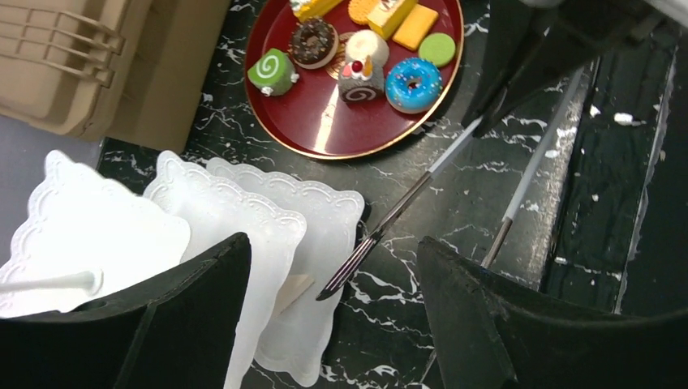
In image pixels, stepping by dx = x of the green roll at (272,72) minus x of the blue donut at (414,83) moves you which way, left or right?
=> left
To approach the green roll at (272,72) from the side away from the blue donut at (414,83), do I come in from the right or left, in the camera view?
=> left
